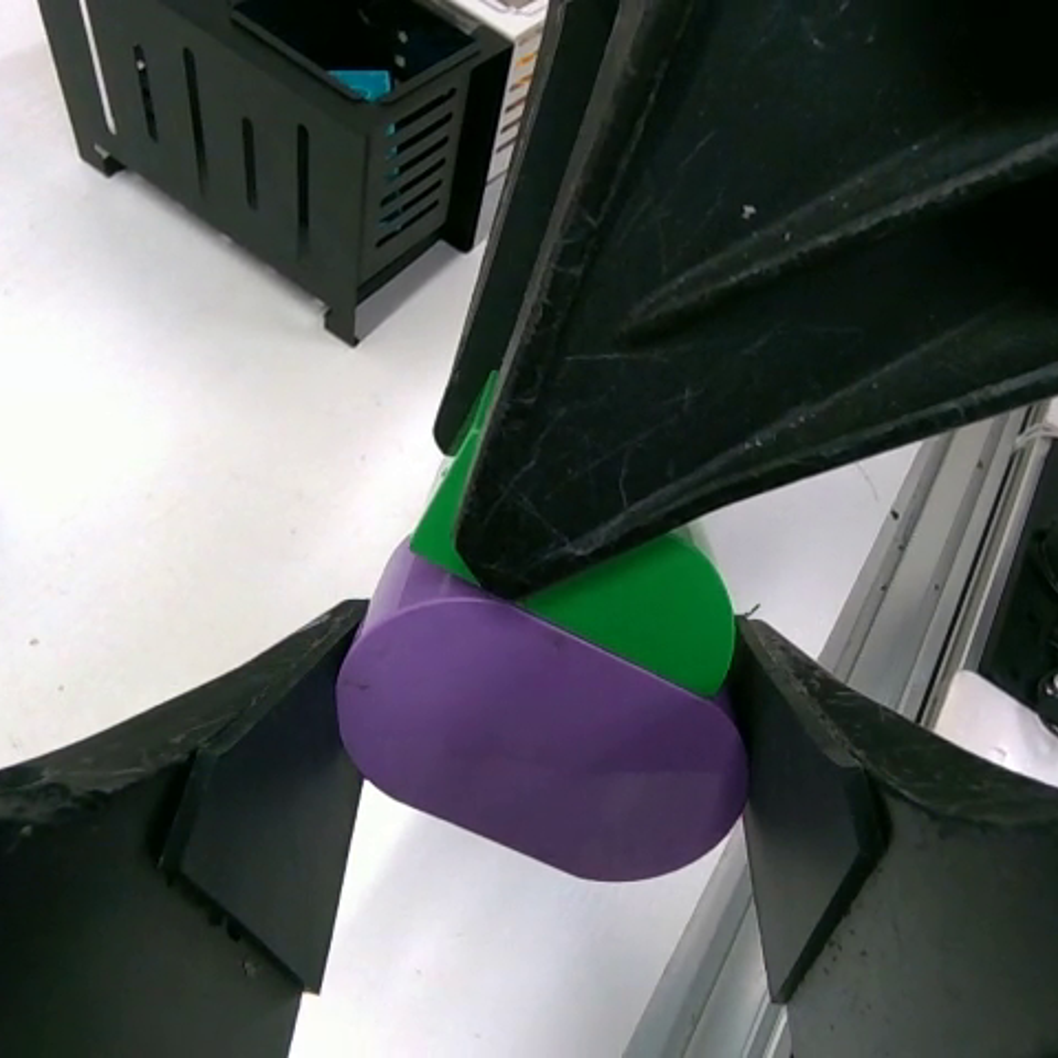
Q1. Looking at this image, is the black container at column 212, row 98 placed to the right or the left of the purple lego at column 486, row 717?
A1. left

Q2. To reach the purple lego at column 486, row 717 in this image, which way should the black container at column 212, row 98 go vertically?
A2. down

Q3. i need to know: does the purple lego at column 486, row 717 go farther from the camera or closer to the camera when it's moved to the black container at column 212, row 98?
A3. farther

